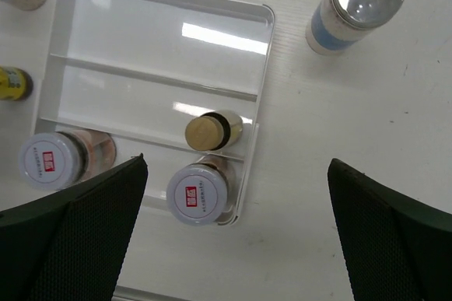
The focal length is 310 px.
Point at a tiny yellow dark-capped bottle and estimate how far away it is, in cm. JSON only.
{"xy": [16, 82], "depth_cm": 38.1}
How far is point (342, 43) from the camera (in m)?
0.322
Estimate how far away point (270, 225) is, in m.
0.412
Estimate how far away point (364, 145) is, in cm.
40.0
